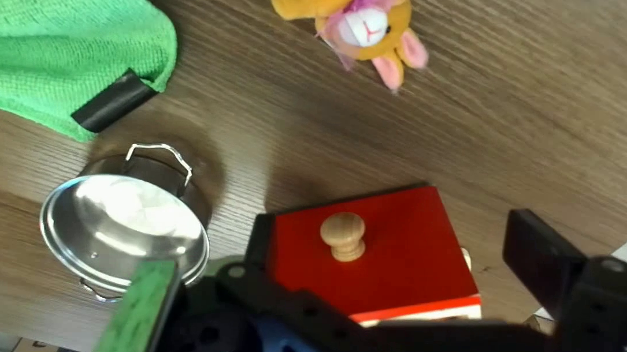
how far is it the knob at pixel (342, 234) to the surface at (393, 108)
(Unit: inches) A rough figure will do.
Roughly 3 in in a straight line.

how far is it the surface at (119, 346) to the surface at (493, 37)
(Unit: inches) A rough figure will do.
Roughly 8 in in a straight line.

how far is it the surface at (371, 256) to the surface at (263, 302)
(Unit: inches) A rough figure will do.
Roughly 5 in in a straight line.

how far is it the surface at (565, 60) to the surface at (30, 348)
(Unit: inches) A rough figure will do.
Roughly 70 in in a straight line.

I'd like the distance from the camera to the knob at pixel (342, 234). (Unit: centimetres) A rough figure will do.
About 22 cm from the camera.

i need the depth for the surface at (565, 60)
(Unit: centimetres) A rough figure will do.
22 cm from the camera.

